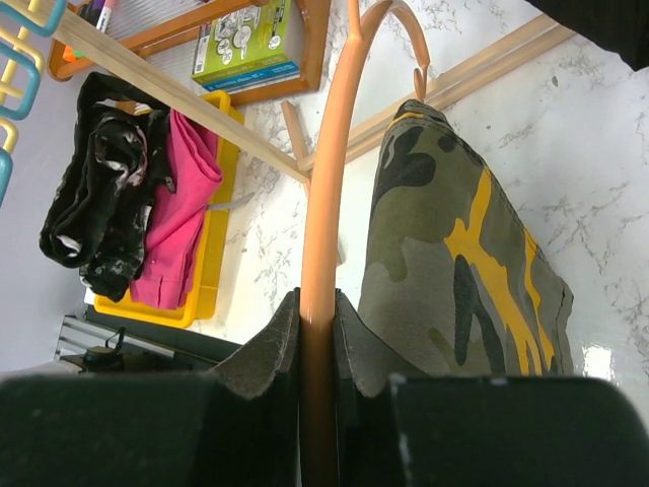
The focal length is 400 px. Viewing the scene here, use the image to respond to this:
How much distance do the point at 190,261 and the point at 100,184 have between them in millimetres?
157

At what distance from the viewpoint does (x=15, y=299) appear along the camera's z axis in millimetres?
766

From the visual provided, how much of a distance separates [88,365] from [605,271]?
0.630m

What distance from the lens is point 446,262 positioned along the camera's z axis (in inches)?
7.74

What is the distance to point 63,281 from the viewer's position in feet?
2.734

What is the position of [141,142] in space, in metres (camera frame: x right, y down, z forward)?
(-0.256, -0.144, 0.557)

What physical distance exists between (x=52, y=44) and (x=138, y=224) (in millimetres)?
422

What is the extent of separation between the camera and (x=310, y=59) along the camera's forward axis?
585mm

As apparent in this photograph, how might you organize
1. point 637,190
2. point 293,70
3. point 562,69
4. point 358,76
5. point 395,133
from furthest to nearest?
point 293,70
point 562,69
point 637,190
point 395,133
point 358,76

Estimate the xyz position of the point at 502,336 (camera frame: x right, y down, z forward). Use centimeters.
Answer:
(9.9, 5.1, 21.7)

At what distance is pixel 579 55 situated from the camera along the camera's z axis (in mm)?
425

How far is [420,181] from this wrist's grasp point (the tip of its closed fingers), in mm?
105

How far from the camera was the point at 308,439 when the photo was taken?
10.6 cm

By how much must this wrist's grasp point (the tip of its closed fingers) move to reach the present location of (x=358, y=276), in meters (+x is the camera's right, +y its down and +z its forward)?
(0.048, 0.020, 0.359)

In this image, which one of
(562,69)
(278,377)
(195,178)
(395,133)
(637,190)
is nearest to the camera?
(278,377)

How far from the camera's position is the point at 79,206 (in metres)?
0.522

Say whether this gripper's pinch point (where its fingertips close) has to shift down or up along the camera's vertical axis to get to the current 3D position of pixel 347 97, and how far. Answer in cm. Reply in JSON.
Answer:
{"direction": "up", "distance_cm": 7.4}

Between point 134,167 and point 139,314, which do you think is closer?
point 134,167

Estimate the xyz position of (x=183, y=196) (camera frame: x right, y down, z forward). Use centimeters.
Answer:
(-19.4, -6.7, 55.0)

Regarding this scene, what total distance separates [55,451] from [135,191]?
59.9 centimetres

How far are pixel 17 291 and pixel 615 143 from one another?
98.4 centimetres

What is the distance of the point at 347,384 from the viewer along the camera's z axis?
0.227 ft

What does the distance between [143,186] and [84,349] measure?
420mm

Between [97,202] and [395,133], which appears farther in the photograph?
[97,202]

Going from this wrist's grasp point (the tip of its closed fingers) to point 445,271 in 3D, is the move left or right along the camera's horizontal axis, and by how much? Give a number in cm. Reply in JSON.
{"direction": "right", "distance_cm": 6.2}

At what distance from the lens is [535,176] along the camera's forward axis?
42.4 cm
